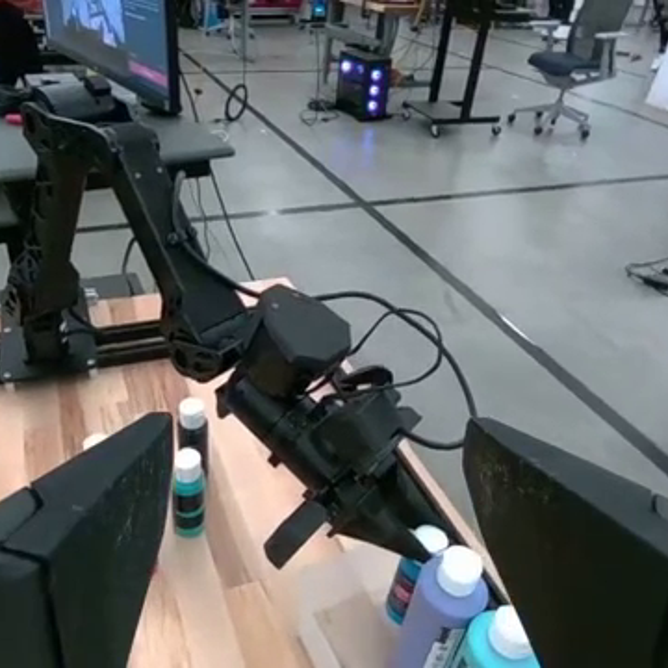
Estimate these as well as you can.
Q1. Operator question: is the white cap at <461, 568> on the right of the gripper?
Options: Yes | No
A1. Yes

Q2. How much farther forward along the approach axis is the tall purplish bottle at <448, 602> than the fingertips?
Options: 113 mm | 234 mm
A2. 234 mm

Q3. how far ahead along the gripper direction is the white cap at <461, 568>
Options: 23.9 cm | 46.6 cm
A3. 23.9 cm

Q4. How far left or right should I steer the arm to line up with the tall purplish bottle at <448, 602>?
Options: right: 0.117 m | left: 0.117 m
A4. right: 0.117 m

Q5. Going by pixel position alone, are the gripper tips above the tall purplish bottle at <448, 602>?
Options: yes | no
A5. yes

